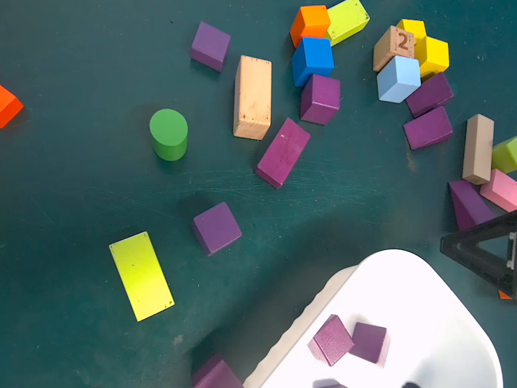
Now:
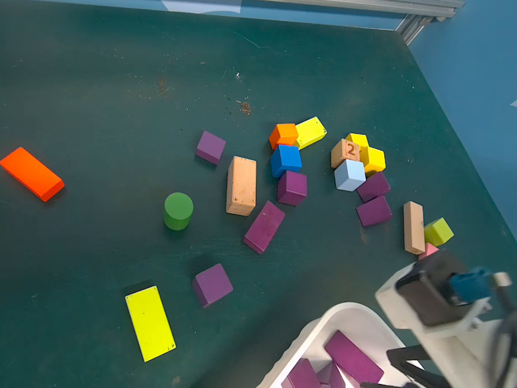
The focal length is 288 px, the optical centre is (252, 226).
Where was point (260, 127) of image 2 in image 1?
[279, 15]
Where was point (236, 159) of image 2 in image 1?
[244, 60]
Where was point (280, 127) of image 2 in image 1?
[305, 11]
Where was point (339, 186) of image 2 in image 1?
[382, 95]
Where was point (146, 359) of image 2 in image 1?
[139, 318]
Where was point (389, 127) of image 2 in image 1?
[456, 10]
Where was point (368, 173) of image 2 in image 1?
[425, 75]
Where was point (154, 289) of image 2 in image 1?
[144, 235]
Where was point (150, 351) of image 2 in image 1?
[143, 309]
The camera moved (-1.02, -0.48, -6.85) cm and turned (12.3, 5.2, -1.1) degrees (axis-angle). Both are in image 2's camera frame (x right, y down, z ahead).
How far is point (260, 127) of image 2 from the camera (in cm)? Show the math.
In image 1: (279, 15)
Lens distortion: small, but non-square pixels can throw off triangulation
Estimated depth ≈ 40.9 cm
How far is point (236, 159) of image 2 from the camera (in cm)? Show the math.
In image 1: (244, 60)
Lens distortion: small, but non-square pixels can throw off triangulation
Estimated depth ≈ 34.1 cm
